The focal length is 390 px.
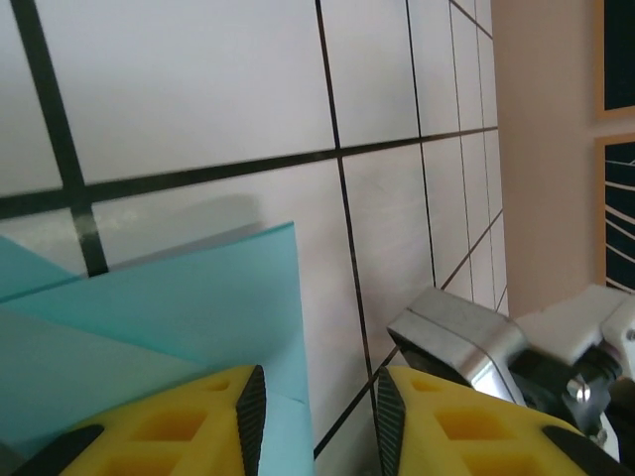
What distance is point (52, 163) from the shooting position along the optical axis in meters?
0.069

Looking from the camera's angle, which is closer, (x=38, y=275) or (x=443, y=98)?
(x=38, y=275)

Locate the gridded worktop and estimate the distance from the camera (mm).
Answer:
(198, 79), 97 mm

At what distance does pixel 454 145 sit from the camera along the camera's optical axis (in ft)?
0.987

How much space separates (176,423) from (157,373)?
1.6 centimetres

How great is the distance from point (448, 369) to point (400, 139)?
0.131m

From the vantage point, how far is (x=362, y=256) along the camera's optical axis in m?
0.169

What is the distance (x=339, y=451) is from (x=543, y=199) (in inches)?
19.21

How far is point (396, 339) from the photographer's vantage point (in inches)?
5.55

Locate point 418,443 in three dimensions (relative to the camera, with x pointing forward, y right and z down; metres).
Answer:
(0.063, 0.017, 0.033)

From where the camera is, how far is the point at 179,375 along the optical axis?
9.0 centimetres

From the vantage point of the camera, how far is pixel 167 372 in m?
0.088

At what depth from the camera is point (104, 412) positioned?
0.226 ft

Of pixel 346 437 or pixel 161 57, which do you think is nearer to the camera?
pixel 161 57

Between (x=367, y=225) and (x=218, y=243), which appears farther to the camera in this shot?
(x=367, y=225)

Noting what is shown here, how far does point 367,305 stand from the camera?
173 millimetres

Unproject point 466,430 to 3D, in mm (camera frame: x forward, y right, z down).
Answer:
(73, 28, 36)
